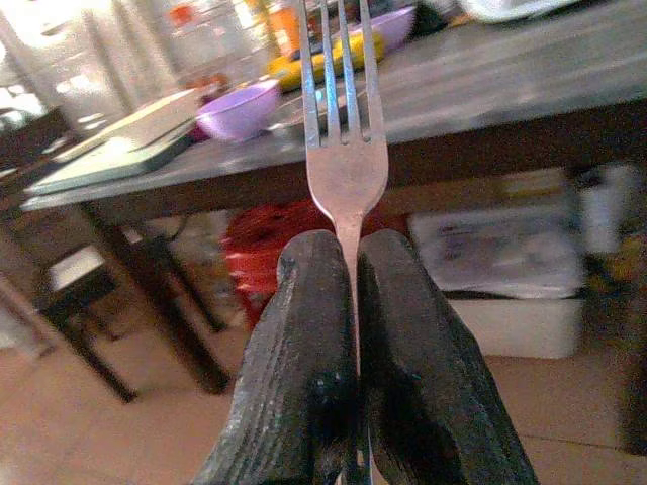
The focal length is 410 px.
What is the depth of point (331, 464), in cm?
6.3
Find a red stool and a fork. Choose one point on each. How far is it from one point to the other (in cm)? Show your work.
Red stool: at (257, 236), depth: about 94.2 cm
Fork: at (347, 164), depth: about 11.6 cm
Difference in the image plane: about 15.8 cm
Depth difference = 94.2 - 11.6 = 82.6 cm
Straight-line distance = sqrt(difference in the image plane^2 + depth difference^2) = sqrt(15.8^2 + 82.6^2) = 84.1 cm
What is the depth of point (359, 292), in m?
0.084
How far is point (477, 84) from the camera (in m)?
0.497
